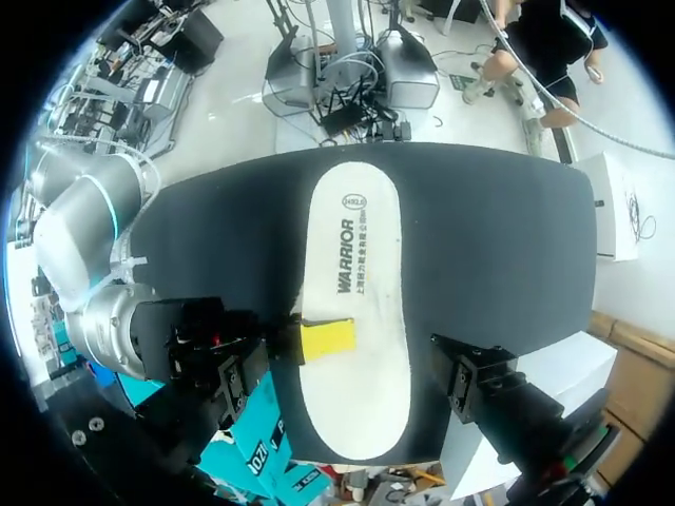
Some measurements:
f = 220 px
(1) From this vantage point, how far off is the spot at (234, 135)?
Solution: approx. 1.019 m
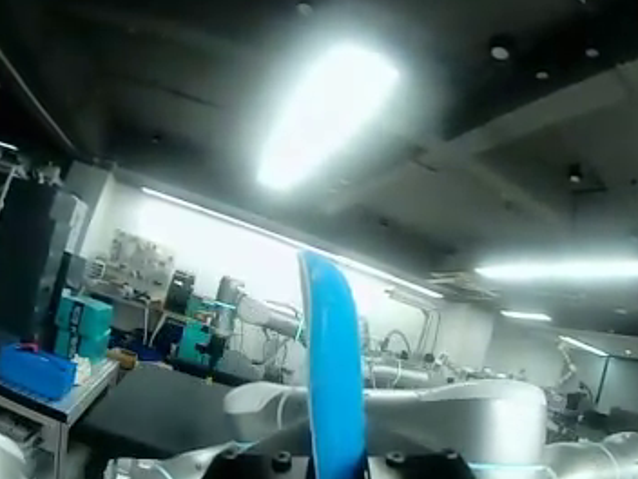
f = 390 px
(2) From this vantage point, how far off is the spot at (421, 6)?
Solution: approx. 1.375 m
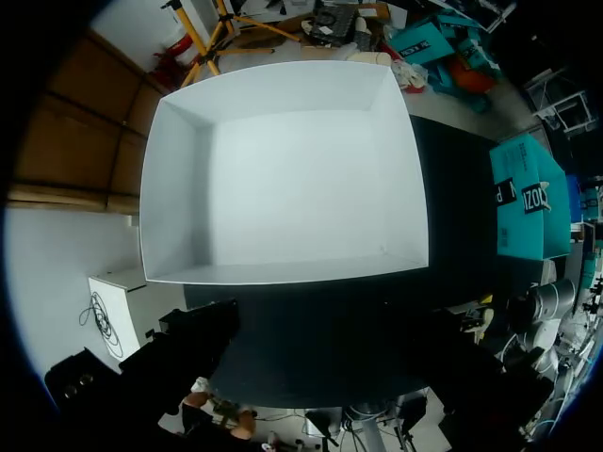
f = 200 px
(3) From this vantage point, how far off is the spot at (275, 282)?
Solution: approx. 0.210 m
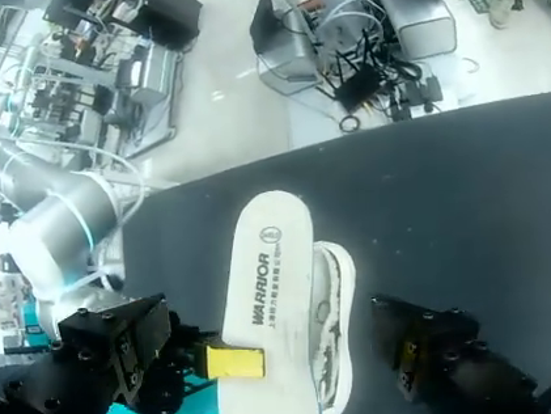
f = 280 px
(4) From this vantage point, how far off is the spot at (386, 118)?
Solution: approx. 0.910 m
